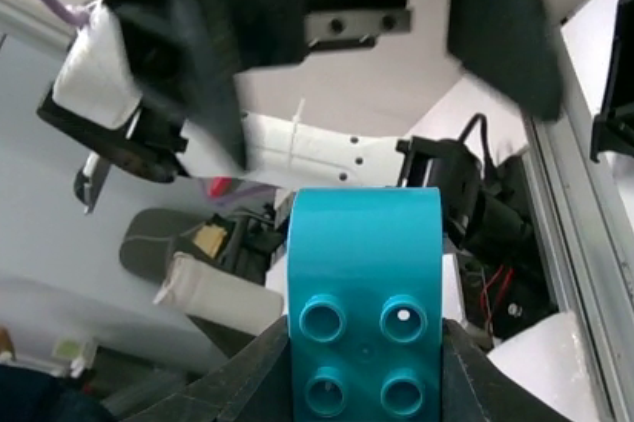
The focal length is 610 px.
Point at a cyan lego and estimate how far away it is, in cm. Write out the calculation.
Location: (364, 247)
Edges: (289, 319), (441, 319)
Span in the image = 441 - 289 = 152 px
Physical span ≈ 3.1 cm
Depth = focal length · physical span / span in the image = 610 · 3.1 / 152 = 12.4 cm
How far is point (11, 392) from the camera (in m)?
2.00
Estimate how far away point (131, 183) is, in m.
2.81
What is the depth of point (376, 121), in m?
0.86
